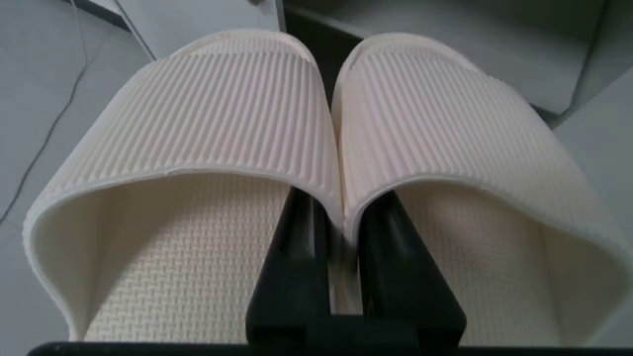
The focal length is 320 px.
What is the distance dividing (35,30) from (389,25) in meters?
1.529

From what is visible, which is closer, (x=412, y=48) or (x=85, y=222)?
(x=85, y=222)

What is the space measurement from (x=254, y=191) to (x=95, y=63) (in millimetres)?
1373

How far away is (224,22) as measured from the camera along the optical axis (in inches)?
14.71

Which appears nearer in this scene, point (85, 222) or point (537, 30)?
point (85, 222)

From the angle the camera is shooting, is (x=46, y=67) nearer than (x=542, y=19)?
No

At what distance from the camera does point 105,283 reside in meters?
0.127

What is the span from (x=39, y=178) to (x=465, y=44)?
1.257 m

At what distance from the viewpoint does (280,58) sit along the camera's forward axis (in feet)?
0.496

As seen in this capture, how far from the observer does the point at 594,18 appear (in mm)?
374

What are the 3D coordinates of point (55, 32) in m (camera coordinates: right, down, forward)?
(-0.999, -0.559, 1.253)

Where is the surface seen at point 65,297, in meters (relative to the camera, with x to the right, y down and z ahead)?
(-0.089, 0.043, 0.116)

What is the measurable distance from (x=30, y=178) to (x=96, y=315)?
1.248 metres

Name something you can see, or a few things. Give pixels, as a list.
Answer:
- white slippers (219, 118)

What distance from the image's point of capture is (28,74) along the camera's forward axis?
1189 millimetres

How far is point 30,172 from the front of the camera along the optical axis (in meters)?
1.051

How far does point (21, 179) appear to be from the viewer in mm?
1043

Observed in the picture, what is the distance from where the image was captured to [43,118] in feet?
3.670
